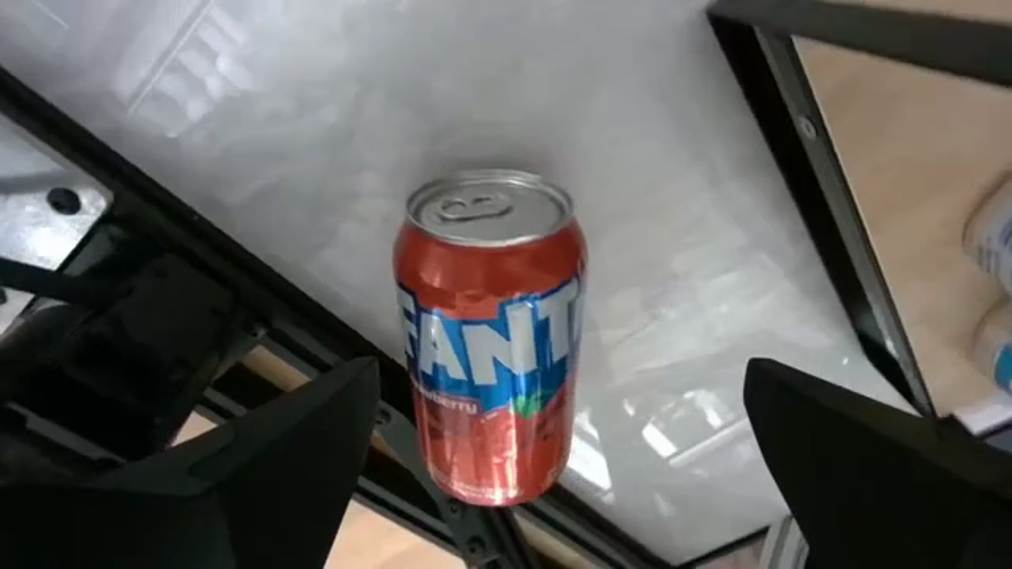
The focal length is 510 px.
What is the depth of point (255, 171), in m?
0.177
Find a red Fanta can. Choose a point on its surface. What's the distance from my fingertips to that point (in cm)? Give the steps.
Where the fingertips would meet: at (557, 379), depth: about 11.0 cm
Red Fanta can: at (490, 342), depth: about 14.4 cm
Ahead = object depth - fingertip depth = 14.4 - 11.0 = 3.4 cm
Right of the fingertips: about -1.6 cm
Down from the fingertips: about -0.4 cm
Distance = sqrt(ahead^2 + right^2 + down^2) = sqrt(3.4^2 + (-1.6)^2 + (-0.4)^2) = 3.8 cm
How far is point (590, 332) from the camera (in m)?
0.221
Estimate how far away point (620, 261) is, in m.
0.200
